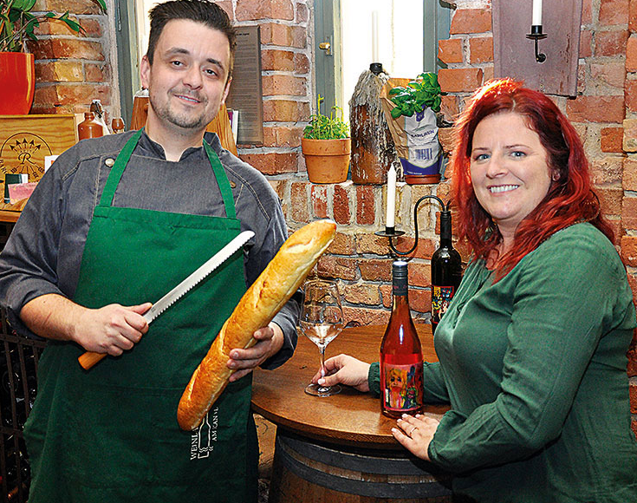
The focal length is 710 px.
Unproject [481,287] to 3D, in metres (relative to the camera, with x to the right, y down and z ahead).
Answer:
(0.35, 0.08, 1.51)

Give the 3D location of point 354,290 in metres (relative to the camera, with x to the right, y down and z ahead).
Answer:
(0.14, 0.15, 2.66)

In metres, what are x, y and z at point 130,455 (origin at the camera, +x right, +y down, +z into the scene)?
(-0.44, 0.48, 1.66)

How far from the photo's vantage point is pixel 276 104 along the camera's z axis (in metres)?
2.74

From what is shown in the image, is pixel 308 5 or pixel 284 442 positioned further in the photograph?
pixel 308 5

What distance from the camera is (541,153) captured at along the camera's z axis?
4.71 feet

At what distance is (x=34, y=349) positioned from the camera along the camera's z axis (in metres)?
2.25

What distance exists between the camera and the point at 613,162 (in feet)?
6.86

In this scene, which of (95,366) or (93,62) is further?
(93,62)

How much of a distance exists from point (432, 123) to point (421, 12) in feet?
1.69

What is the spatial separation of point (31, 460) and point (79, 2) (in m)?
2.19

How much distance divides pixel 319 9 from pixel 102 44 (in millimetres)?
1125

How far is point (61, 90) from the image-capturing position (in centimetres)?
312

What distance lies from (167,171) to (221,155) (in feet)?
0.54

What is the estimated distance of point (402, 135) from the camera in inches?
98.0

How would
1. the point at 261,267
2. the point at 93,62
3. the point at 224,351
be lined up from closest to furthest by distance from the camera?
the point at 224,351, the point at 261,267, the point at 93,62

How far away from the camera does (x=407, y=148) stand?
8.12 feet

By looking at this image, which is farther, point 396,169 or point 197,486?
point 396,169

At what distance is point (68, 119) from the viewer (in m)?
2.65

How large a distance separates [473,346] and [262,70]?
1688mm

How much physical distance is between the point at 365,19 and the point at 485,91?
4.69 feet

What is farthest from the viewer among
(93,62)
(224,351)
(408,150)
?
(93,62)

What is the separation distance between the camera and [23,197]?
7.93 feet
